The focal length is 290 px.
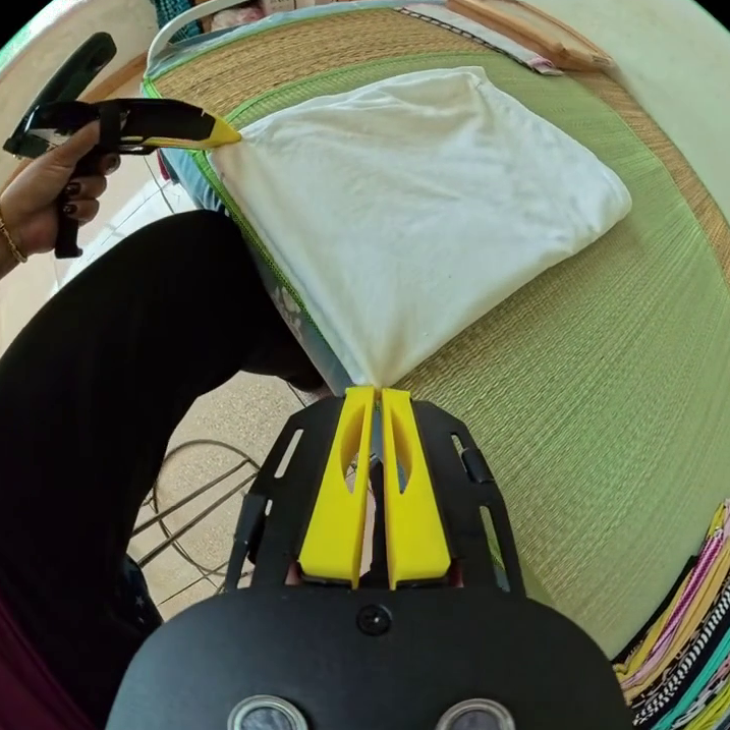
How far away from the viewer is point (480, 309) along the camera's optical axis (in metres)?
0.208

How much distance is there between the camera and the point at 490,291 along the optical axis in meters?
0.211

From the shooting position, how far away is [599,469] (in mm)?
191

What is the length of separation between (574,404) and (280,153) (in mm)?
332

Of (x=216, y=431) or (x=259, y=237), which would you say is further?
(x=216, y=431)

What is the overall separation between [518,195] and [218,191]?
0.272 meters

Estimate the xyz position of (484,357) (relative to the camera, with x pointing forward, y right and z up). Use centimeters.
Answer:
(21.9, 9.6, 0.7)

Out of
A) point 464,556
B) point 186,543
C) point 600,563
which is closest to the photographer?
point 464,556

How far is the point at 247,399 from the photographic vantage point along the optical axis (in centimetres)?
79.0

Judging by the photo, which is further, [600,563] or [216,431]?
[216,431]

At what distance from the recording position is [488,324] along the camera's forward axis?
224mm

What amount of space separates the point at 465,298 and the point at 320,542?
0.196 meters

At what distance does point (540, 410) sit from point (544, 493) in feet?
0.230

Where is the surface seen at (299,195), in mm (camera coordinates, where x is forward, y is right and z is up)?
(208, -52, 136)

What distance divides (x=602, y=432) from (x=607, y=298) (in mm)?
135

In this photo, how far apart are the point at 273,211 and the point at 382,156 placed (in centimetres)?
11.0

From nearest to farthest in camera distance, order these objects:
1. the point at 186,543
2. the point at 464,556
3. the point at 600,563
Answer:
the point at 464,556, the point at 600,563, the point at 186,543

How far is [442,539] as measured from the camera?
0.060 m

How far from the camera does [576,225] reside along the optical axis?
9.01 inches

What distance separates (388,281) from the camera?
0.678 feet

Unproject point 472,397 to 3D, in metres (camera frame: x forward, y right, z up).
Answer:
(0.212, 0.084, -0.024)

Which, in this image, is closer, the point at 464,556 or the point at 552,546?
the point at 464,556

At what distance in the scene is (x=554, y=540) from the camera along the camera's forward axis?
17.9 centimetres
